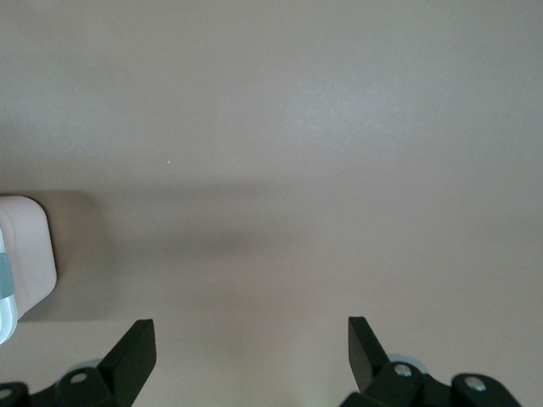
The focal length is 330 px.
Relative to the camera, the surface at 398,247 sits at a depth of 0.588m.
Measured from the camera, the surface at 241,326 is 0.626m away.
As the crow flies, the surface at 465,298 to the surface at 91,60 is 0.783m.
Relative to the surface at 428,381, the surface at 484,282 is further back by 0.494m.
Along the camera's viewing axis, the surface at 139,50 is 0.540m out.
